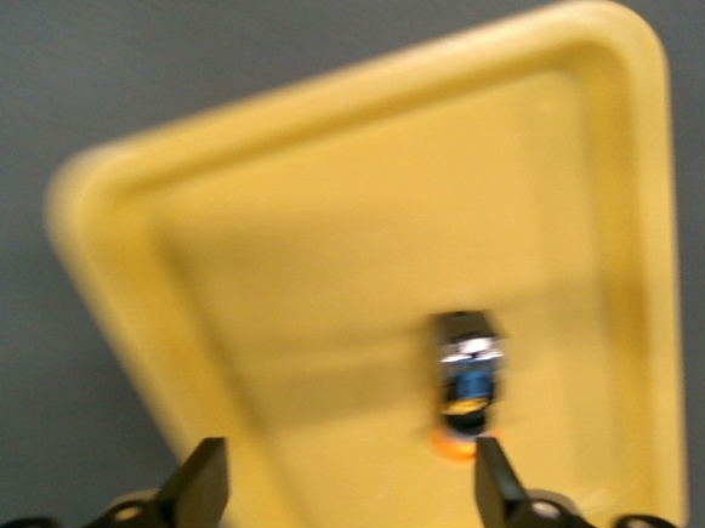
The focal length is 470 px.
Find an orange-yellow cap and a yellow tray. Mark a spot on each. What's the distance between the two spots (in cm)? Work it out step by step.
Orange-yellow cap: at (452, 447), depth ~ 25.7 cm
Yellow tray: at (284, 280), depth ~ 24.6 cm
Offset in the image plane ~ 12.8 cm
Depth offset = 25.7 - 24.6 = 1.1 cm
Total distance = sqrt(offset in the image plane**2 + depth offset**2) = sqrt(12.8**2 + 1.1**2) = 12.8 cm
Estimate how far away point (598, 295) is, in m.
0.26
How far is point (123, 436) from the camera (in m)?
0.28
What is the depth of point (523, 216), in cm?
24.0
